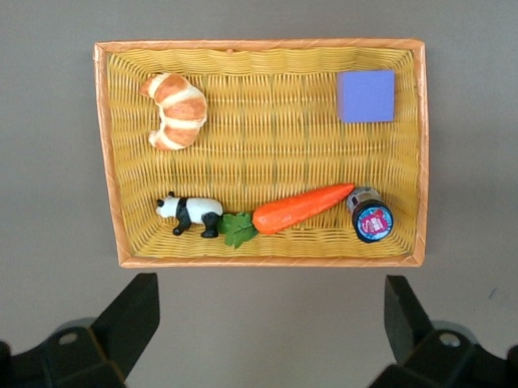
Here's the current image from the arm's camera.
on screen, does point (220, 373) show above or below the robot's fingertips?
below
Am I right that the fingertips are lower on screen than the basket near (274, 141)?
yes
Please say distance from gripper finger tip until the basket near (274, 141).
14.8 inches
